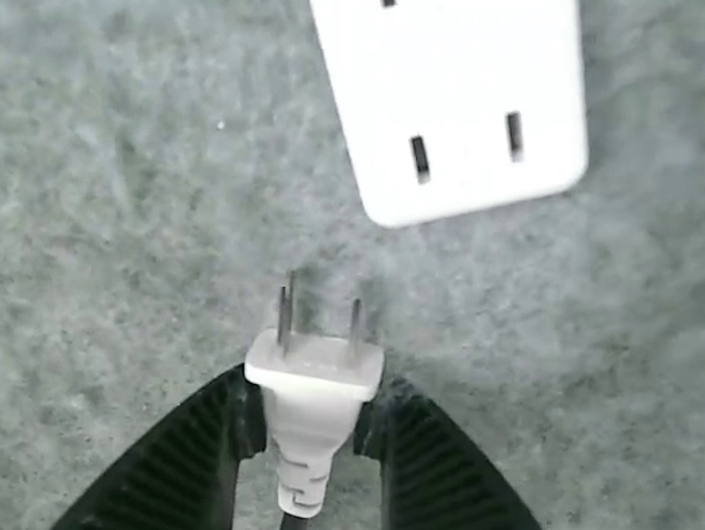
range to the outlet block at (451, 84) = 8 cm
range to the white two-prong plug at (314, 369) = 11 cm
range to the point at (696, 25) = 9 cm
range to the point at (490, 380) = 12 cm
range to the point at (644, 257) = 10 cm
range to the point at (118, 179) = 10 cm
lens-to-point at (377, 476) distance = 13 cm
